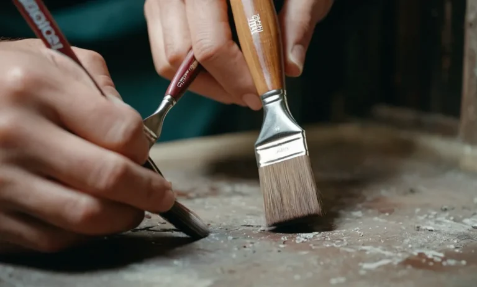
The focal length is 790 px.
**Question:** If I'm looking through this camera, how far away is the brush bristle at (289, 192) in cm? Answer in JSON.
**Answer:** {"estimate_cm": 40.7}

**Question:** Is the wooden paintbrush handle at (184, 76) less than 70cm out from the lens? Answer in JSON.
**Answer:** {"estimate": true}

**Question:** Give me the direct distance from the dark brush tip at (186, 221) to the wooden paintbrush handle at (184, 76). Use cm. Answer in JSON.
**Answer:** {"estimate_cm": 10.0}

**Question:** Quick check: how far is the metal ferrule at (278, 131) from the brush bristle at (289, 192) in cm? Answer in JSON.
**Answer:** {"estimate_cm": 3.4}

**Question:** Is the spot at (89, 127) set back farther from the camera than the metal ferrule at (278, 131)? Answer in JSON.
**Answer:** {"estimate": false}

**Question:** Tell me how far into the scene the dark brush tip sits, measured from the camera. Use cm. Answer in JSON.
**Answer:** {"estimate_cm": 38.9}

**Question:** So how far away from us is the spot at (5, 141) in this picture in cm? Answer in JSON.
**Answer:** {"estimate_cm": 34.1}

**Question:** What's the camera depth reading for the spot at (269, 144) in cm? Answer in JSON.
**Answer:** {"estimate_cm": 42.0}

